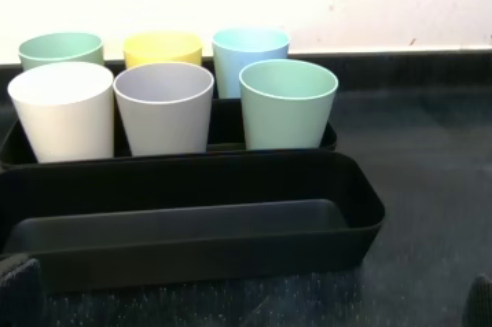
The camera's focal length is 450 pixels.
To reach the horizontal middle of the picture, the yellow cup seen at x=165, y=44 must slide right.
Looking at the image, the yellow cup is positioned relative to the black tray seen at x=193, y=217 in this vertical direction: up.
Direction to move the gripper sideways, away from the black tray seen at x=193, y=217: right.
